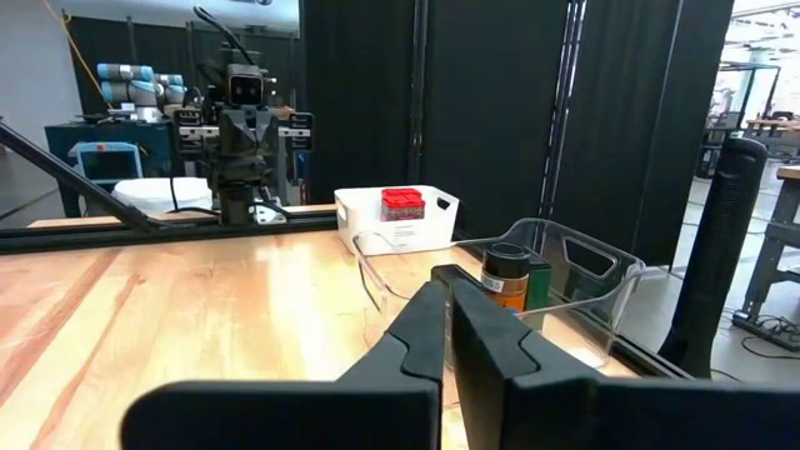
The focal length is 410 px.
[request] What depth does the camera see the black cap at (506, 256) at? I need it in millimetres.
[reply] 376
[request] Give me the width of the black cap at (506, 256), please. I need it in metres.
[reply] 0.041
